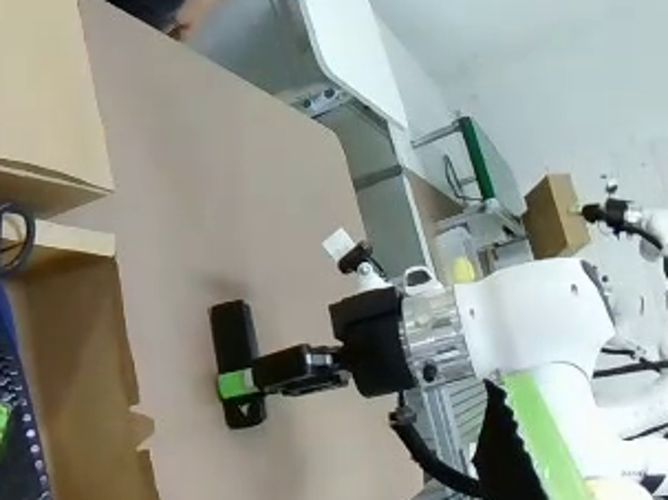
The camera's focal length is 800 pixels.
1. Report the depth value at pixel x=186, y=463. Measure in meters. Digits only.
0.644
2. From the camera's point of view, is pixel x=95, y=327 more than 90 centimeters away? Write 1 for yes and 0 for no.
0
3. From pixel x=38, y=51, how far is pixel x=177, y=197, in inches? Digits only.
12.2
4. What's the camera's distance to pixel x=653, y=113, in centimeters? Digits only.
325.3
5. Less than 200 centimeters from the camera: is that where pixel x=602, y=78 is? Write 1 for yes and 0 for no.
0
